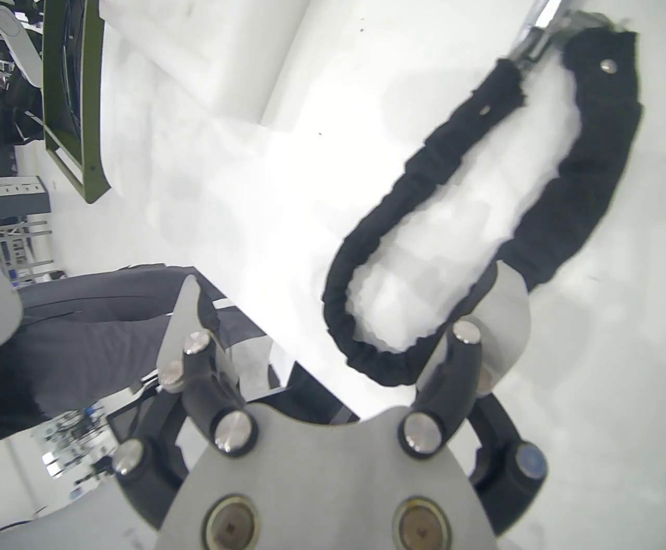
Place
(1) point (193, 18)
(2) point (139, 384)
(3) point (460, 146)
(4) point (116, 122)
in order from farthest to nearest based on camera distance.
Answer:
(2) point (139, 384) → (4) point (116, 122) → (1) point (193, 18) → (3) point (460, 146)

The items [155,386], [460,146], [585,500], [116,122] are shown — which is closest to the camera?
[460,146]

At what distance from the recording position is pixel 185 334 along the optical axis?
8.8 centimetres

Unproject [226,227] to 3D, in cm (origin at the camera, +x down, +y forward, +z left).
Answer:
(-4.4, 28.8, 12.5)

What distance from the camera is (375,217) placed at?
6.92 inches

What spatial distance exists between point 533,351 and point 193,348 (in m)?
0.202

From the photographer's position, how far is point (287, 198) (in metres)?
0.233

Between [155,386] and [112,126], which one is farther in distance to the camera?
[155,386]

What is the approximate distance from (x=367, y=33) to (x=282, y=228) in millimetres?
166

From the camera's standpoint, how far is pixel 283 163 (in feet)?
0.740

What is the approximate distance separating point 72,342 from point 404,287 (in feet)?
3.155

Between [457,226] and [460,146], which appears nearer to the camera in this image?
[460,146]

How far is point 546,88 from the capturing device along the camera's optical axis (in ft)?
0.414

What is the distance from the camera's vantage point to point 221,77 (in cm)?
17.7

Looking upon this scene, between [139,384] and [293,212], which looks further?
[139,384]

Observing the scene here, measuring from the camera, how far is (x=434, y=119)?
0.517ft

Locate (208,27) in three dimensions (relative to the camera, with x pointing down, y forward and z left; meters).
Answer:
(-0.217, 0.210, 0.114)

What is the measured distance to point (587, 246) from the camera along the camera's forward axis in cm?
13.5

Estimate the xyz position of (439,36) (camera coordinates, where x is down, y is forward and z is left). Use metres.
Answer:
(-0.140, 0.143, -0.065)

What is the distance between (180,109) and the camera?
0.278 metres

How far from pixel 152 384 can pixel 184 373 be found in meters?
1.865

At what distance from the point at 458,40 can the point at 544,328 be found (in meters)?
0.187

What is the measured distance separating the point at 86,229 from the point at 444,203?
380.2cm
